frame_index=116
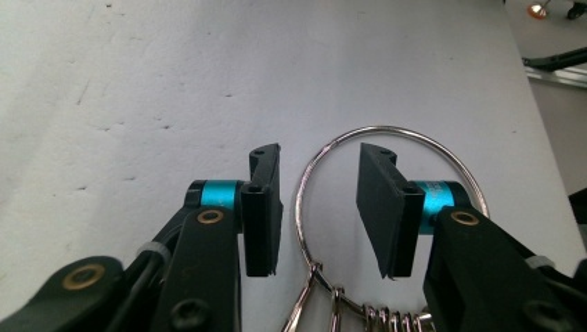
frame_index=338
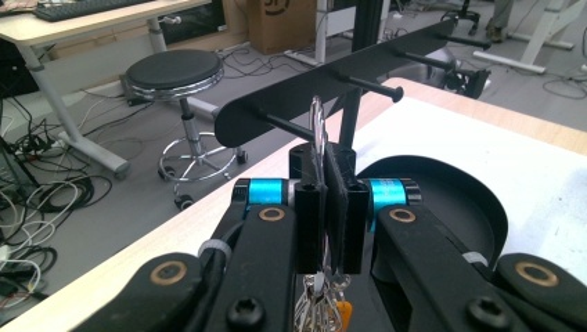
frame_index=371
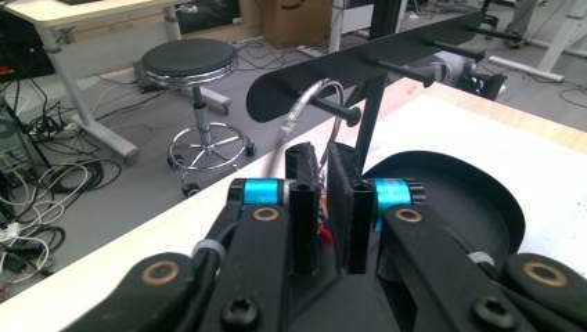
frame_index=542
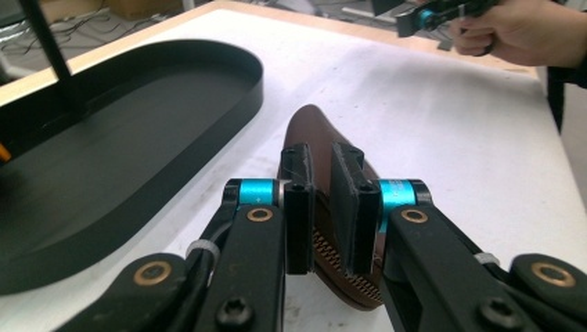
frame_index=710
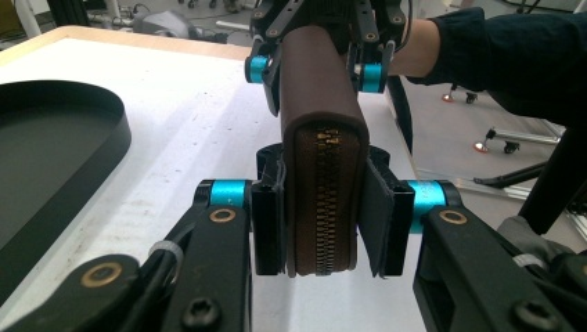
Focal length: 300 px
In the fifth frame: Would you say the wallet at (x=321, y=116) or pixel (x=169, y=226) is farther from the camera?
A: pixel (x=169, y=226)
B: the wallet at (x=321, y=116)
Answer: A
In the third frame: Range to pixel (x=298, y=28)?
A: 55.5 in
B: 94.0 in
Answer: B
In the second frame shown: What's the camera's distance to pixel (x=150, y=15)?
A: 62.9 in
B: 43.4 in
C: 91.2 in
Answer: B
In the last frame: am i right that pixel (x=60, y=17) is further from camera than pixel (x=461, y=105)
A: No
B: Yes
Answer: A
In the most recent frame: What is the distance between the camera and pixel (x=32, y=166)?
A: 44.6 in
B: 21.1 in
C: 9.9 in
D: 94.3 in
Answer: C
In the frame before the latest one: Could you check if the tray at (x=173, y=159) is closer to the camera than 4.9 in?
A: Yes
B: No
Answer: B
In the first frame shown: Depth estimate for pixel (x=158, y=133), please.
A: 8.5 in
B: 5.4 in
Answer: B
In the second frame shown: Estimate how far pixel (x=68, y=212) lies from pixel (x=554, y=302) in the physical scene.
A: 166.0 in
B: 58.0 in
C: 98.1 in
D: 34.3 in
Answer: B
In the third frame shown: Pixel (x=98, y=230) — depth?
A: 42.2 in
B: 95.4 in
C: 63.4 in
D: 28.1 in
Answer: A
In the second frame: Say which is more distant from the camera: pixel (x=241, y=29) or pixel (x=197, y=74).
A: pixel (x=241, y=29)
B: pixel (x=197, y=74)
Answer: A
